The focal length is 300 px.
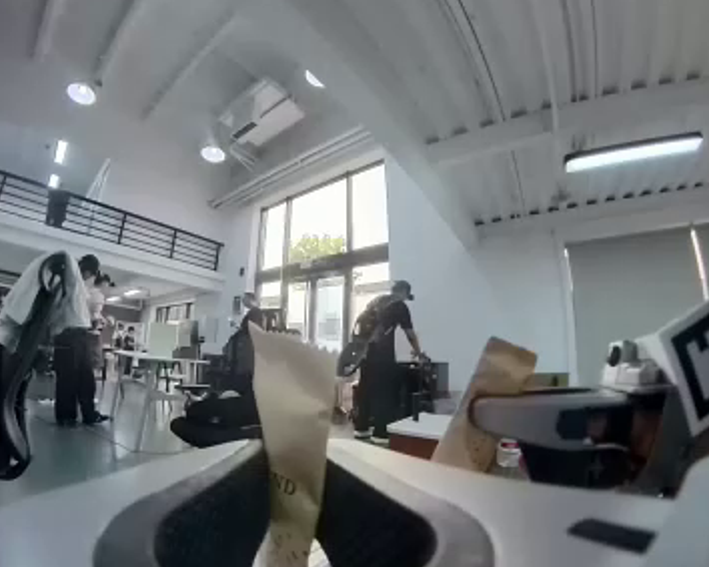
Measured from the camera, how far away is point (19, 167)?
10.660 ft

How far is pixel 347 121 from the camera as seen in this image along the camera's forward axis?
195.32 inches

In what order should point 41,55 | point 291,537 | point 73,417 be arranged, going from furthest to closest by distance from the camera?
point 41,55, point 73,417, point 291,537

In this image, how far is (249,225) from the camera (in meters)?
6.069

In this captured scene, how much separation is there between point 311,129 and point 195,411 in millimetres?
5367

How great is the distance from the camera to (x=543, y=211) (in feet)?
12.170

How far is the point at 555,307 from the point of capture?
3.610m

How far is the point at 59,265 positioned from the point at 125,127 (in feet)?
19.362

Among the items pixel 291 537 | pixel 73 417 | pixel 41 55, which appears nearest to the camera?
pixel 291 537

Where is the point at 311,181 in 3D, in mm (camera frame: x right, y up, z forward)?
(-803, 2040, 5793)

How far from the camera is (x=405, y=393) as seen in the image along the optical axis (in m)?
3.330

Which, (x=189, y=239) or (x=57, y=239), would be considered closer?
(x=57, y=239)

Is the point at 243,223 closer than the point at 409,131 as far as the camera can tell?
No

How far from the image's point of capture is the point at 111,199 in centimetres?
452.9

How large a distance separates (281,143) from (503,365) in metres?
6.329

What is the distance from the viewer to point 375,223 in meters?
5.127

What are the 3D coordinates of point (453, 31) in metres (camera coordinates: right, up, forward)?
(0.655, 1.461, 1.499)

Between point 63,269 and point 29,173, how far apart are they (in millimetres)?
5962

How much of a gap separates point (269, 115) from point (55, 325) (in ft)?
16.417

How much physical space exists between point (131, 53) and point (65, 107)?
5.501 ft

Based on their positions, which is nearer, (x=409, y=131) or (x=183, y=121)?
(x=409, y=131)

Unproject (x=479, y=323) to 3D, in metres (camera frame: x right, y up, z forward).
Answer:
(1.661, -0.518, 3.986)

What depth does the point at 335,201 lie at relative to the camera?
5573mm
